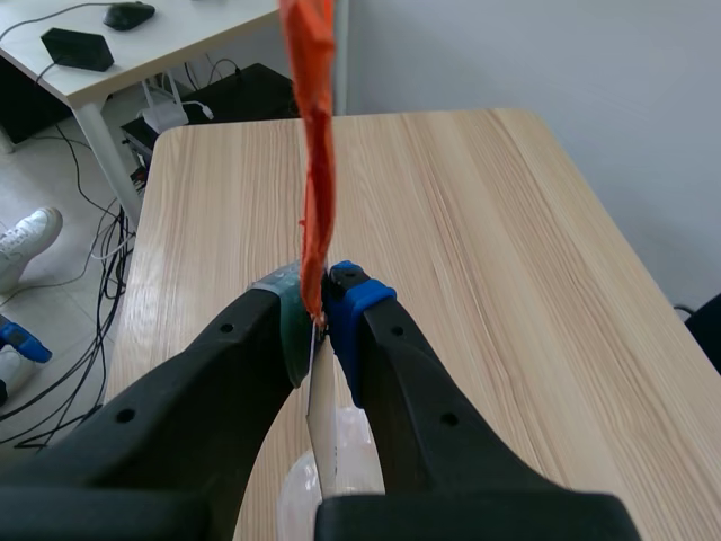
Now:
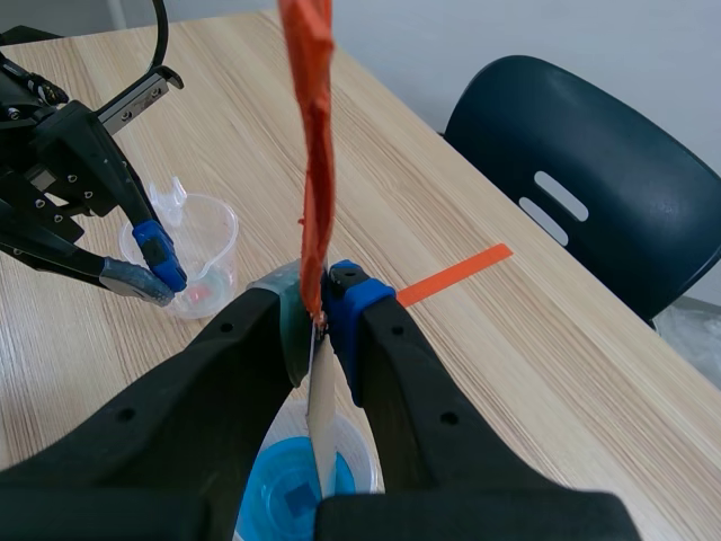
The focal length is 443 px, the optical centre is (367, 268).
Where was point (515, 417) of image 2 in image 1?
out of view
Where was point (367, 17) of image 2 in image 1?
[612, 117]
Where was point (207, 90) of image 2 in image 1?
[415, 213]
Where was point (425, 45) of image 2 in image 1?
[681, 164]
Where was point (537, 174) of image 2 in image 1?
out of view
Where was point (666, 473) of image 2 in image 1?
out of view
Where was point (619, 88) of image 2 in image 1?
out of view
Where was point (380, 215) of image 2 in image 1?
[598, 472]
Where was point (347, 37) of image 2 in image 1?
[579, 132]
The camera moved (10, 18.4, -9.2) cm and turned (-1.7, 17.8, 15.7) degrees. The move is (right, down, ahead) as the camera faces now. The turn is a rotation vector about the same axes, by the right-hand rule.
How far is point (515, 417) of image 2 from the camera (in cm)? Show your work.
In image 1: out of view, so can't triangulate
Depth by eye ≈ 39.1 cm
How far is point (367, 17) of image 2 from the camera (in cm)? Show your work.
In image 1: (612, 117)
Lens distortion: small
With the camera's turn undone = (612, 117) rotated by (1.7, -17.8, -15.7) degrees = (412, 80)
Shift in y = 80 - 17 = 63 px
Pixels from centre = 80 - 268 = -188 px
Depth = (focal length * move down - pixels from centre * move ahead) / shift = (443 * 18.4 - (-188) * (-9.2)) / 63 = (8151.2 - 1729.6) / 63 = 6421.6 / 63 = 101.9 cm
